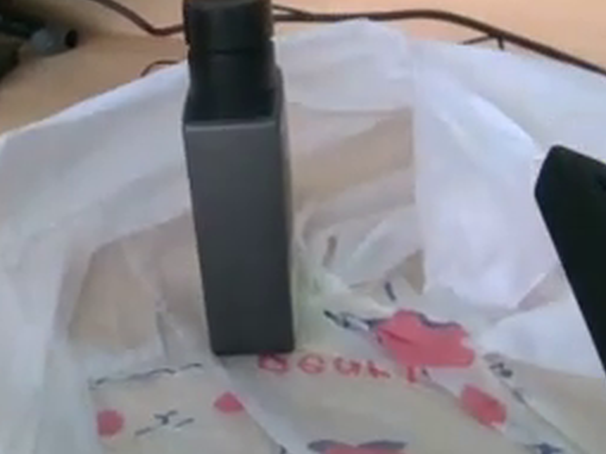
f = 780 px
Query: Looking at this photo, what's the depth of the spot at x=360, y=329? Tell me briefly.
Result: Close to 32.7 centimetres.
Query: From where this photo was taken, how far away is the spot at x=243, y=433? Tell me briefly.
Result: Roughly 27.7 centimetres from the viewpoint.
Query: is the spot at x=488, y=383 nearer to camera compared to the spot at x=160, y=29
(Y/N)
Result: Y
